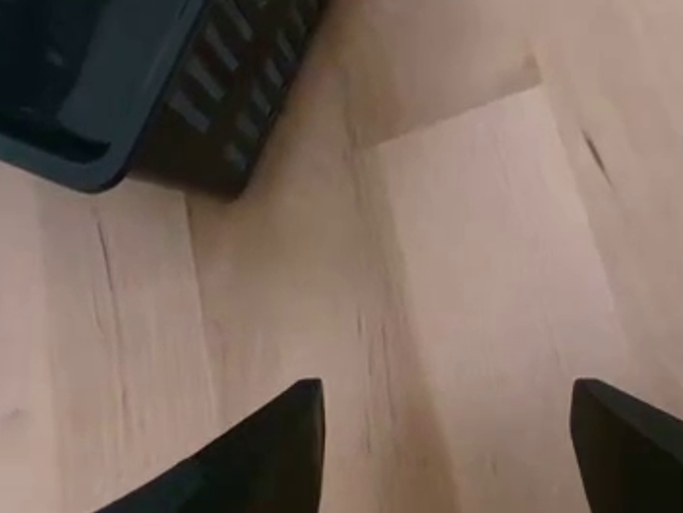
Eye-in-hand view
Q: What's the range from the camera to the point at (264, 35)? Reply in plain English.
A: It's roughly 137 mm from the lens.
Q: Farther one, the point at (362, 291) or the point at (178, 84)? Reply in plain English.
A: The point at (362, 291) is the more distant one.
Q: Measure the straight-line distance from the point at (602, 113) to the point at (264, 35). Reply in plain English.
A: It comes to 73 mm.
